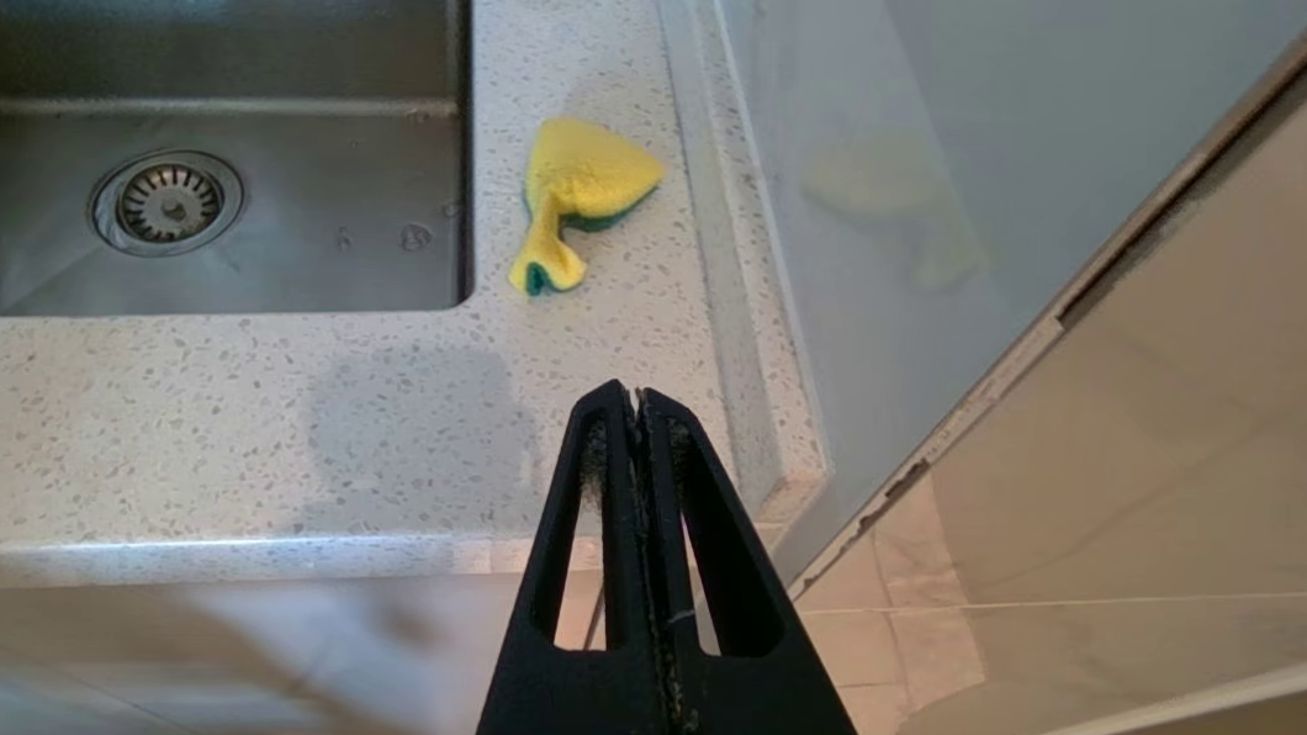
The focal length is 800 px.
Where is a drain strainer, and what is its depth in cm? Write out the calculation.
Position in the image: (168, 201)
Endpoints: (91, 204), (241, 204)
Apparent span = 241 − 91 = 150 px
Actual span ≈ 11.7 cm
Distance = focal length × actual span ÷ apparent span = 800 × 11.7 ÷ 150 = 62.4 cm
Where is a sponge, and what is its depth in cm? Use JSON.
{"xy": [596, 174], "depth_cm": 35.2}
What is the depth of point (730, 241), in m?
0.32
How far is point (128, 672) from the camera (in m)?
0.41
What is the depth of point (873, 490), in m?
0.24
